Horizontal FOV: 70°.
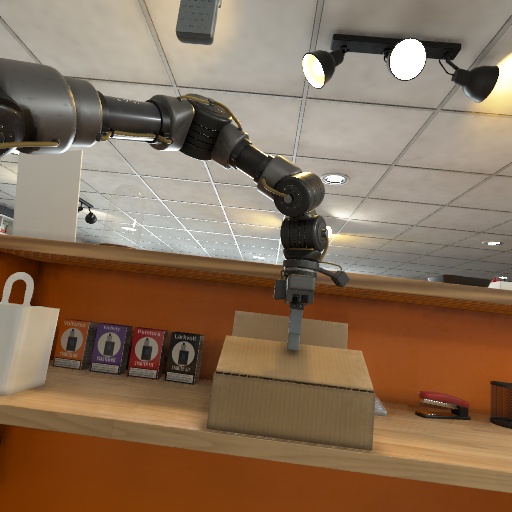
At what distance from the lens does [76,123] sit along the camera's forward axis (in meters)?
0.494

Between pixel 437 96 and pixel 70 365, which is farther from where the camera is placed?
pixel 437 96

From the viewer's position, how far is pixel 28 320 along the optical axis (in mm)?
688

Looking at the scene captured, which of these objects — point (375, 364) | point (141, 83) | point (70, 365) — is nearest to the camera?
point (70, 365)

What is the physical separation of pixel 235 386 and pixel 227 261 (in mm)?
330

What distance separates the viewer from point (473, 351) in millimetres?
1031

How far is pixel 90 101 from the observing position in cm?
50.2

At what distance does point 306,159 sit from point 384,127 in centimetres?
56.4

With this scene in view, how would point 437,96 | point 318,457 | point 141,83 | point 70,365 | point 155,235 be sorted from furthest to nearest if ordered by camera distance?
point 155,235
point 141,83
point 437,96
point 70,365
point 318,457

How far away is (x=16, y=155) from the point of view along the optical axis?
277.6 cm

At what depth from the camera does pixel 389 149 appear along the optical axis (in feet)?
6.719

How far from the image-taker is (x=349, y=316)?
1058mm

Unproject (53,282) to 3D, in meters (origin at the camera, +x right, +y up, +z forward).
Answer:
(-0.608, -0.080, 1.100)

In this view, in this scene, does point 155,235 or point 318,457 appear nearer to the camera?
point 318,457

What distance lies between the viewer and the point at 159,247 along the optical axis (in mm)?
6322

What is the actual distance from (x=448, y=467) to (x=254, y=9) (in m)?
1.360

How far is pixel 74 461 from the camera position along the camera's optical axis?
101.2 cm

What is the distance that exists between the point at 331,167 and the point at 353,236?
1812 mm

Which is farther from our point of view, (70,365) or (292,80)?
(292,80)

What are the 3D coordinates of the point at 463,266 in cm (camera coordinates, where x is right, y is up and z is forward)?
(279.8, -14.2, 494.3)

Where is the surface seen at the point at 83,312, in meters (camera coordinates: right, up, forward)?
(-0.509, -0.167, 1.082)

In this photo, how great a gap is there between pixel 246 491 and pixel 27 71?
41.13 inches

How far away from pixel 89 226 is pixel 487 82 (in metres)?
5.066
